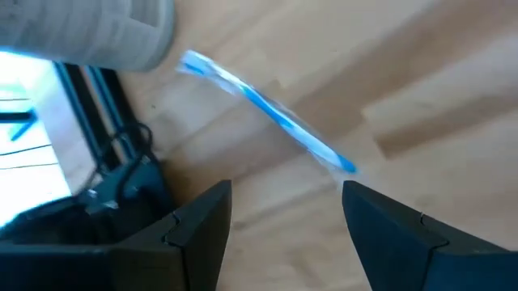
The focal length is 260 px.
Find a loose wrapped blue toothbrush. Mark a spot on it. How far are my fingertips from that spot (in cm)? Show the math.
Where the fingertips would meet: pixel (284, 193), depth ≈ 11.0 cm
Loose wrapped blue toothbrush: pixel (268, 113), depth ≈ 23.6 cm
Forward = object depth − fingertip depth = 23.6 − 11.0 = 12.6 cm
Right of the fingertips ≈ -0.3 cm
Down from the fingertips ≈ -5.0 cm
Distance = √(forward² + right² + down²) = √(12.6² + (-0.3)² + (-5.0)²) = 13.6 cm
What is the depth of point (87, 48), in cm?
21.5
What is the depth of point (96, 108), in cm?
33.9
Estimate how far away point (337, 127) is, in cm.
21.6
